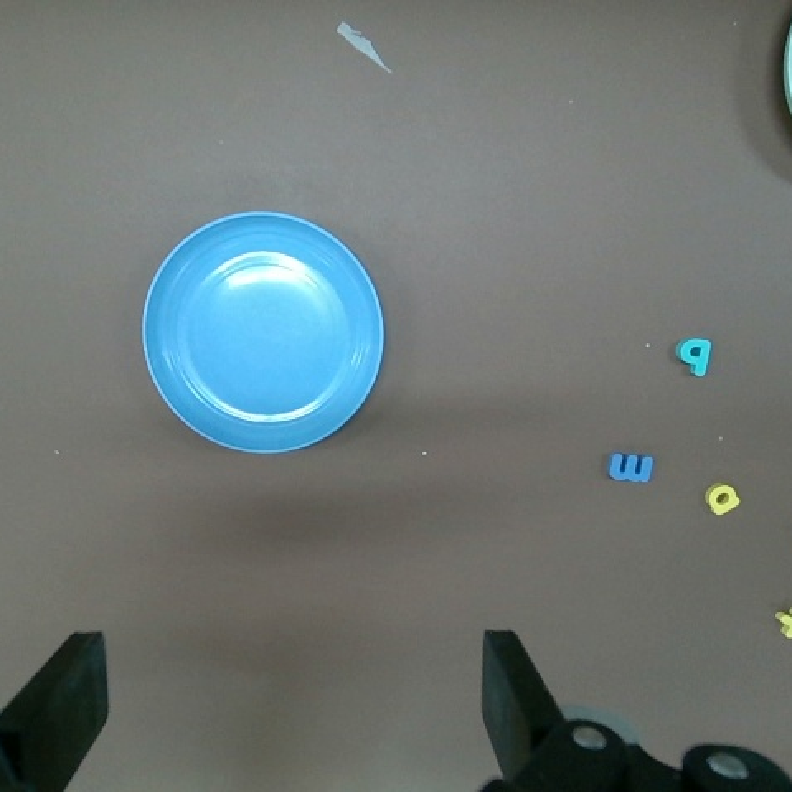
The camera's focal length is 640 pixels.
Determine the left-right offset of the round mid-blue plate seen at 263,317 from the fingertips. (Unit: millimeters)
52 millimeters left
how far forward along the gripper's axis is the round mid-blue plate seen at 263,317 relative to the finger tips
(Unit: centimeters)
38.6 centimeters
